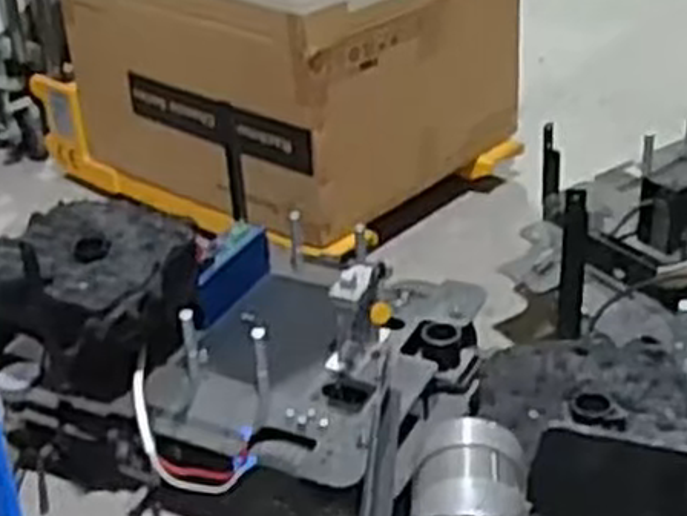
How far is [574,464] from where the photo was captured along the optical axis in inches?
22.95

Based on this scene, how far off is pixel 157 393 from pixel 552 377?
492mm

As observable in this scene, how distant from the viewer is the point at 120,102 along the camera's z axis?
2009mm

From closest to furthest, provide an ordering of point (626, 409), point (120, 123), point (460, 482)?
point (460, 482)
point (626, 409)
point (120, 123)

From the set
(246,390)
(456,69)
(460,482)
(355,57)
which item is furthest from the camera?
(456,69)

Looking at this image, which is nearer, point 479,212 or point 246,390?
point 246,390

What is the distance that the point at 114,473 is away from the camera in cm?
140.4

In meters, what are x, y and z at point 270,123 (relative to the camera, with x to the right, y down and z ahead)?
(-0.112, -0.206, 1.684)

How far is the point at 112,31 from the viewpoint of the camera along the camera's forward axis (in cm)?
193.3

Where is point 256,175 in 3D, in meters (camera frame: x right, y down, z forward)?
(-0.138, -0.131, 1.749)

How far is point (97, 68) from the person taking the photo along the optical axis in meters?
2.00

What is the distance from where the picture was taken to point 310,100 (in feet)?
5.33

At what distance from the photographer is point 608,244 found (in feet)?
5.00

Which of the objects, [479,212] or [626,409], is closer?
[626,409]

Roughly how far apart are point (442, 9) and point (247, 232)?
1.704 ft

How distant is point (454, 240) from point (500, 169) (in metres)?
0.18

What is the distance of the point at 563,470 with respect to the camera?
1.915 feet

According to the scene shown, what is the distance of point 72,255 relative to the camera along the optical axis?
1.32 metres

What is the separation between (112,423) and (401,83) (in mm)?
715

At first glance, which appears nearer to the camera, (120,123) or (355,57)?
(355,57)

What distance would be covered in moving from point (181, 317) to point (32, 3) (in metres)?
1.03

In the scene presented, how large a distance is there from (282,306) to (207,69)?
50.3cm

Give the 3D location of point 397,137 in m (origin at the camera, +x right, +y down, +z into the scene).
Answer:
(0.089, -0.196, 1.780)
